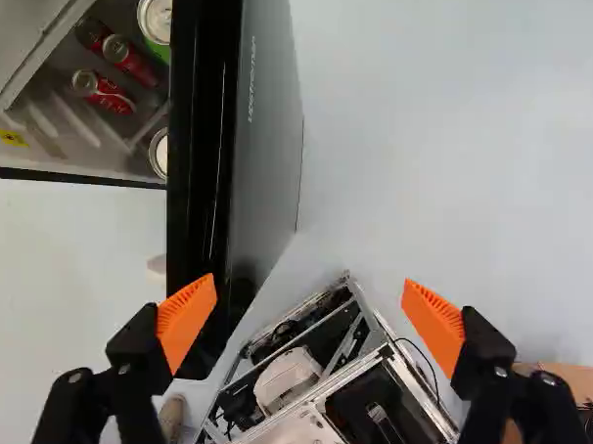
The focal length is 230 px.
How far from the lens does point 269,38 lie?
265mm

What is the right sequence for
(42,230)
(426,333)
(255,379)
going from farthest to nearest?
1. (42,230)
2. (255,379)
3. (426,333)

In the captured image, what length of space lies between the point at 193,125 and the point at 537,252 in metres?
1.301

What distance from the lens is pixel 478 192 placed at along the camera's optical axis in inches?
35.01

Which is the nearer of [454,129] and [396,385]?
[396,385]

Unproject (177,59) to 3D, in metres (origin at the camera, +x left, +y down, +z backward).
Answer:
(0.075, -0.103, -0.156)

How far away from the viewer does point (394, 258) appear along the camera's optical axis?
3.020 ft

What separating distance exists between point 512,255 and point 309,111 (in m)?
1.009

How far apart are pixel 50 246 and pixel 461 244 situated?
1673 mm

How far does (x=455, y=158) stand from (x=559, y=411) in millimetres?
1020

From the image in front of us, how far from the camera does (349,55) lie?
2.947ft

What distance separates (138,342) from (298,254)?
0.844m

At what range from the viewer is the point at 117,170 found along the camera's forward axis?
0.498 m

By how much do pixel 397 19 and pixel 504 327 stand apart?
4.297ft

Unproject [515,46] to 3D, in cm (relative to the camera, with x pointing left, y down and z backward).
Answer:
(-84.4, -68.1, -85.0)

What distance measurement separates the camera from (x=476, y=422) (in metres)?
0.076

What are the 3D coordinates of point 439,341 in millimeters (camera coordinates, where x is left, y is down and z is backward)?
(-81, 68, -124)

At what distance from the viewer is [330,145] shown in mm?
921

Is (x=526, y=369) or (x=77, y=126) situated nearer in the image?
(x=77, y=126)

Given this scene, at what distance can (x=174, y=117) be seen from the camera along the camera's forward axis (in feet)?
0.533

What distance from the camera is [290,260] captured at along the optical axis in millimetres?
950

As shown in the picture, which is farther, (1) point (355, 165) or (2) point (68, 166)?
(1) point (355, 165)

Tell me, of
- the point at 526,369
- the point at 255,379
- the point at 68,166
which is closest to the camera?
the point at 68,166
